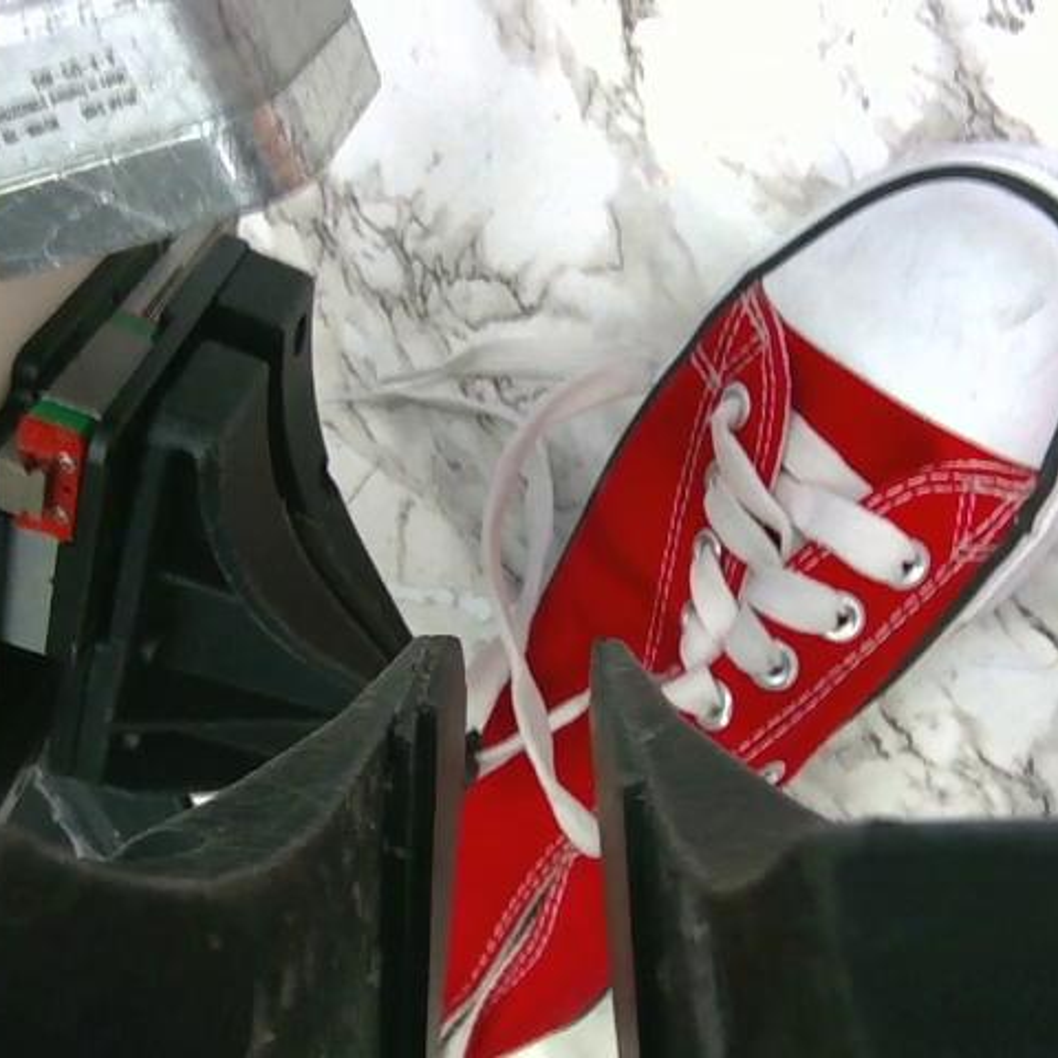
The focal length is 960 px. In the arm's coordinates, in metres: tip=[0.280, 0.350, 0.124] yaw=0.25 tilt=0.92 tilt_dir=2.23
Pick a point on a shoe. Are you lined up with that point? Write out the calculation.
Shoe: at (854, 463)
Where the gripper would land if lowered straight down: (686, 603)
Error right in the picture ≈ 0.037 m
Error up in the picture ≈ 0.030 m
Picture right, in the arm's axes = (cos(yaw), sin(yaw)) = (cos(0.25), sin(0.25)) = (0.969, 0.247)
Picture up, in the arm's axes = (-sin(yaw), cos(yaw)) = (-0.247, 0.969)
Move = error right × picture right + error up × picture up = 0.037 × (0.969, 0.247) + 0.030 × (-0.247, 0.969) = (0.028, 0.038) m
New position = tip + move = (0.280, 0.350) + (0.028, 0.038) = (0.308, 0.388) m
Length of the move = √(0.028² + 0.038²) = 0.047 m
Lined up (within 0.02 m)? 0.047 ≥ 0.02, so no
